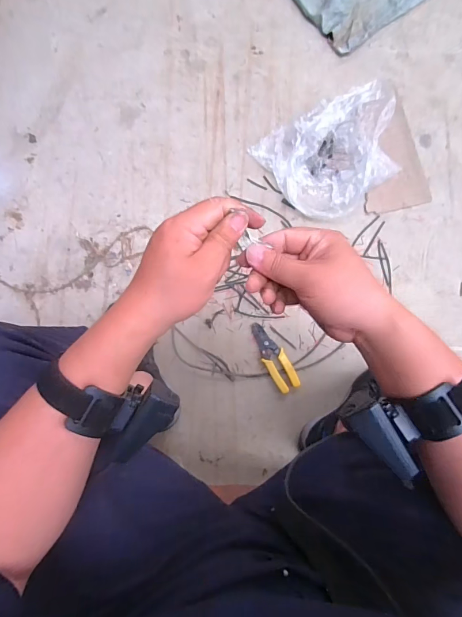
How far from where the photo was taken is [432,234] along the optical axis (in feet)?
2.724

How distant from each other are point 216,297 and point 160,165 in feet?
1.106

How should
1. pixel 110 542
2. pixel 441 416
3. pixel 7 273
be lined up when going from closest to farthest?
pixel 441 416
pixel 110 542
pixel 7 273

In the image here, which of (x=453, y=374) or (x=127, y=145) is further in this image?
(x=127, y=145)

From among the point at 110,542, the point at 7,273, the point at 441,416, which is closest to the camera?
the point at 441,416

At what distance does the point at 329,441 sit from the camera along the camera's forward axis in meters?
0.446

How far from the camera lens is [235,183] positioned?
0.829 metres

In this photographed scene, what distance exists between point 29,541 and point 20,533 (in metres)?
0.013

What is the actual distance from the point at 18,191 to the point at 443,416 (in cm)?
91.5

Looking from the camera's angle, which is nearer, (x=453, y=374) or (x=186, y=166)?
(x=453, y=374)

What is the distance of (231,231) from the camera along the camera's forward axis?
11.26 inches

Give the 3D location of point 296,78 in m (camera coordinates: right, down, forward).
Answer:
(0.160, -0.559, 0.860)

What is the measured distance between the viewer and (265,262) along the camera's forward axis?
11.59 inches

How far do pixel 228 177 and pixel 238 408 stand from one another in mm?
528

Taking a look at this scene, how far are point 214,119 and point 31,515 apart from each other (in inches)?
33.32

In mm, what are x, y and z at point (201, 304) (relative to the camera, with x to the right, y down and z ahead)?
(-23, -3, 276)

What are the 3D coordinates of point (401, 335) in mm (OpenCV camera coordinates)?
(127, 20, 264)

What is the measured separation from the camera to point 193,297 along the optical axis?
268 millimetres

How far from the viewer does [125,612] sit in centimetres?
30.4

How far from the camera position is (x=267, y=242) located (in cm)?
30.8

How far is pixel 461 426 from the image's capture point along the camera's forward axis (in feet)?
0.842

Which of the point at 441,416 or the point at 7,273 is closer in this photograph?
the point at 441,416

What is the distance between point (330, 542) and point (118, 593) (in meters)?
0.205
